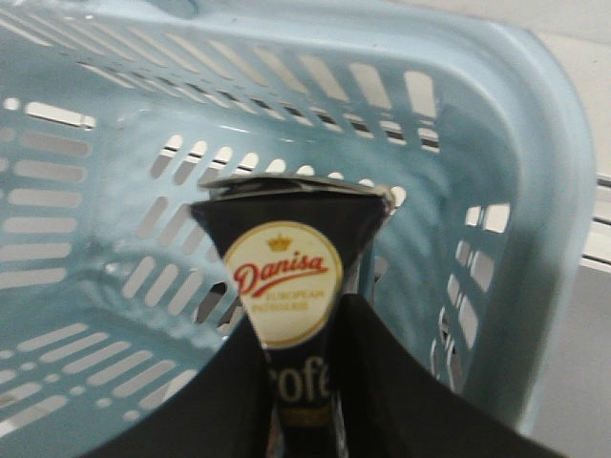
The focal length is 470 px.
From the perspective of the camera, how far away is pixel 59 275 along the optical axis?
30.7 cm

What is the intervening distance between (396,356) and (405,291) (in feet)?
0.606

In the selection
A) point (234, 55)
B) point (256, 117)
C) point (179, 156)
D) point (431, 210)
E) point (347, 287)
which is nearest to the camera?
point (347, 287)

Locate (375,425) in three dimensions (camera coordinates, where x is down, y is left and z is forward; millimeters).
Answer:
(30, -10, 68)

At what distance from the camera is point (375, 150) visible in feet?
0.853

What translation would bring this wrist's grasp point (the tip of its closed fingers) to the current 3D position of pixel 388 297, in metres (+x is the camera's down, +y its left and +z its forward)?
(0.019, -0.048, 0.154)

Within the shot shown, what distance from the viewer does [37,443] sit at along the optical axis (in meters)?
0.207

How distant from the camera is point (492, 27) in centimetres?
10.9

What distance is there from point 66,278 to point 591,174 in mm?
306

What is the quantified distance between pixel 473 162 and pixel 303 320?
0.422 feet

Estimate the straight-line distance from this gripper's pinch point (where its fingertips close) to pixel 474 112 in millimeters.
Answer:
75

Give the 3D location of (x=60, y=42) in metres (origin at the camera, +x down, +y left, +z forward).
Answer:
(-0.077, 0.110, 0.215)

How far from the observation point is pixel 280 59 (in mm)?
152

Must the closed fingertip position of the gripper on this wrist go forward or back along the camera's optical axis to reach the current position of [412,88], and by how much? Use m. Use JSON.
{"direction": "forward", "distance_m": 0.026}

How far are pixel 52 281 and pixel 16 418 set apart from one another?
0.103m

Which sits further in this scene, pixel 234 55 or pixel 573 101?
pixel 234 55

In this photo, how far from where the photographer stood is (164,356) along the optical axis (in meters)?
0.285

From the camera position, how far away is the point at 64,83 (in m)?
0.265

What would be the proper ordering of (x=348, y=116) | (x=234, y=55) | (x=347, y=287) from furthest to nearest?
(x=348, y=116) > (x=234, y=55) > (x=347, y=287)

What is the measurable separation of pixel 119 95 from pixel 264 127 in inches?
3.81

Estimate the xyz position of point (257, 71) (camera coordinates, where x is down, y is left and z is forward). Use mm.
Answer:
(-53, 18, 175)

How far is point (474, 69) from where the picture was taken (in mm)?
115

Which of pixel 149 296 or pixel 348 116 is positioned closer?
pixel 348 116

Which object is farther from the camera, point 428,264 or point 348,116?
point 428,264

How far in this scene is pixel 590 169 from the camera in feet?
0.357

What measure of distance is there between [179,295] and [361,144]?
152mm

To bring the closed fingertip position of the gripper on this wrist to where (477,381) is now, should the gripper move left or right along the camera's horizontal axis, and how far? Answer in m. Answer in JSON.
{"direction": "right", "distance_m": 0.047}
